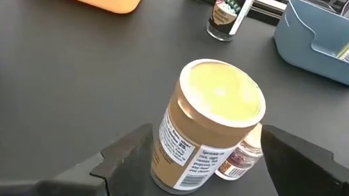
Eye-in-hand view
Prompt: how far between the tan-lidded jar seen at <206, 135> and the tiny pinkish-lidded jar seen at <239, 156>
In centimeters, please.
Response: 7.9 cm

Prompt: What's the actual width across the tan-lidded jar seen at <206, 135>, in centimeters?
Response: 5.3 cm

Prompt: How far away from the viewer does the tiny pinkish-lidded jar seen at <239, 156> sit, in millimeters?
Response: 196 mm

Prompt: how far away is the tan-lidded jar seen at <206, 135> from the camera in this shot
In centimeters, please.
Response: 13.2 cm

